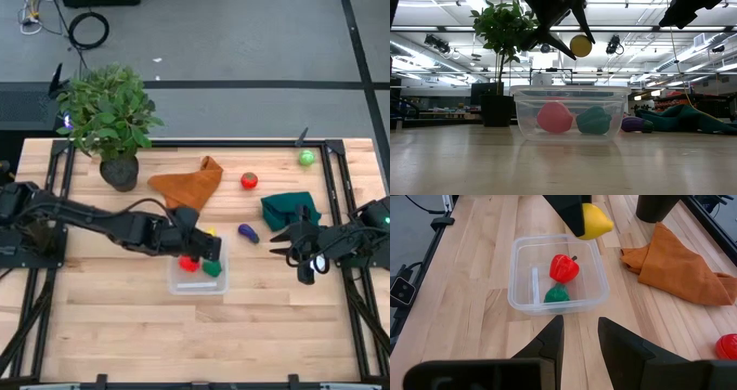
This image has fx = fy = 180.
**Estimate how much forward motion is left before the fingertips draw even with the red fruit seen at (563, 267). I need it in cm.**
24.8 cm

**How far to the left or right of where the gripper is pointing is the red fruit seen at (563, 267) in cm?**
0.9 cm to the left

